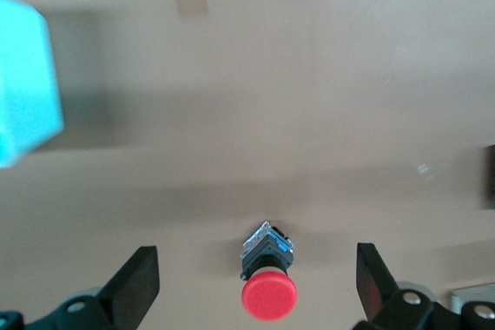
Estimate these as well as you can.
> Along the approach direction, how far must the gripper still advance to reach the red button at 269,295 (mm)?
About 58 millimeters, forward only.
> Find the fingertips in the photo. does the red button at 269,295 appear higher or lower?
In the photo, the red button at 269,295 appears lower than the fingertips.
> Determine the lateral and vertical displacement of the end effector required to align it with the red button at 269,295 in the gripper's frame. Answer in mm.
Move the gripper 3 millimeters to the right and 59 millimeters down.
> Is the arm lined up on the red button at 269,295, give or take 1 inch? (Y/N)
N
